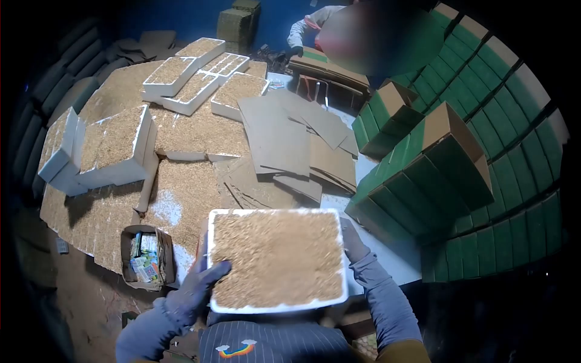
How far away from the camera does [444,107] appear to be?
0.343 m

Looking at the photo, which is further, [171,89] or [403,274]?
[403,274]

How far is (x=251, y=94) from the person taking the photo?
0.690 metres

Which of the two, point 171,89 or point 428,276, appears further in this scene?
point 428,276

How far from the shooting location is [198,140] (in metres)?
0.622

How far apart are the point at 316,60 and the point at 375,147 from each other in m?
0.565

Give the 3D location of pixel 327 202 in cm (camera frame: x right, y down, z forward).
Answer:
(14.1, 6.4, 74.0)

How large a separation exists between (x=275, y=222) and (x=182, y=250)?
0.438 m

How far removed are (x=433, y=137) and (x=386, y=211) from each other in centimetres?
33.1

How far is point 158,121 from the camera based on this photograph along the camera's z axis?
0.624 meters

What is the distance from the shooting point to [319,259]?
11.89 inches

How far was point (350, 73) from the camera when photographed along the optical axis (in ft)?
2.709

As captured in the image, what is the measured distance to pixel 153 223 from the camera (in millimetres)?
531

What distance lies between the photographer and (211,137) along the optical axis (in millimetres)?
642

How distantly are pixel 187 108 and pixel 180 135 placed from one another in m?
0.124

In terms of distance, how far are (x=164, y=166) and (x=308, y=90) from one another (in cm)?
77.0

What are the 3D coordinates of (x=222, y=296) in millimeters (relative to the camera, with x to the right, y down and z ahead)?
(-114, 178, 248)

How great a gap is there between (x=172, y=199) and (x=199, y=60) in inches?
26.08

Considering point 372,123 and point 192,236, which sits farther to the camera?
point 372,123

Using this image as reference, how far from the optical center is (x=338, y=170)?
73.3cm

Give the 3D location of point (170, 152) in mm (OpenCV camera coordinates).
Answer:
(-467, -132, 590)
